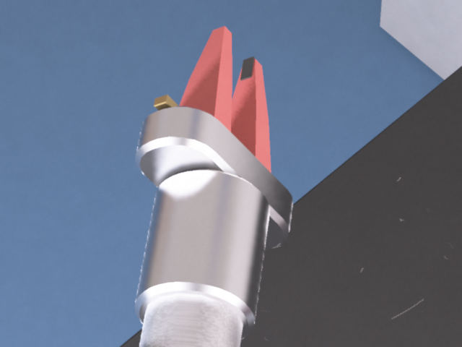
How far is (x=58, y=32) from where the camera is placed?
2.347 meters

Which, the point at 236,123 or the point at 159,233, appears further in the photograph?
the point at 236,123

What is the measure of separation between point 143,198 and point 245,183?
4.255 ft

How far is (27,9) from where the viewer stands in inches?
93.27

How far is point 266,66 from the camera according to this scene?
230.7 centimetres

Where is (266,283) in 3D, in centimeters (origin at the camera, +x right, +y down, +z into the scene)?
(2.6, 8.0, 123.2)

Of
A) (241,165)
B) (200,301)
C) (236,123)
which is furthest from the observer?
(236,123)

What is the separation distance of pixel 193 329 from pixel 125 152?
1.390 meters

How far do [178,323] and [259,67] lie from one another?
0.683 ft

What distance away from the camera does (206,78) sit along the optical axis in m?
0.963

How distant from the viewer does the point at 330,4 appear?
2.356m

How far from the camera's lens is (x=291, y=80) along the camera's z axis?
2293 millimetres

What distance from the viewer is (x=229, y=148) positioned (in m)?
0.921

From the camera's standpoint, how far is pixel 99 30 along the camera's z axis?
234.6 centimetres

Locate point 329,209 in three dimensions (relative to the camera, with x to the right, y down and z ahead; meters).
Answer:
(0.074, 0.027, 1.262)

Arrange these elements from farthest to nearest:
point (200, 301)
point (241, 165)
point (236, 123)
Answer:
1. point (236, 123)
2. point (241, 165)
3. point (200, 301)

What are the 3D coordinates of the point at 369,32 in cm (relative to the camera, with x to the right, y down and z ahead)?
(19.1, -19.5, 233.0)

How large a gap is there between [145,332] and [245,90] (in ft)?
0.616

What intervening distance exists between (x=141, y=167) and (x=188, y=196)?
0.035 meters

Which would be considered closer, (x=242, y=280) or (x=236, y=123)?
(x=242, y=280)

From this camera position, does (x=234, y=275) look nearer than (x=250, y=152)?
Yes

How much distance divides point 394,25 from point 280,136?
223mm

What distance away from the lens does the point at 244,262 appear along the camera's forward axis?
0.891m
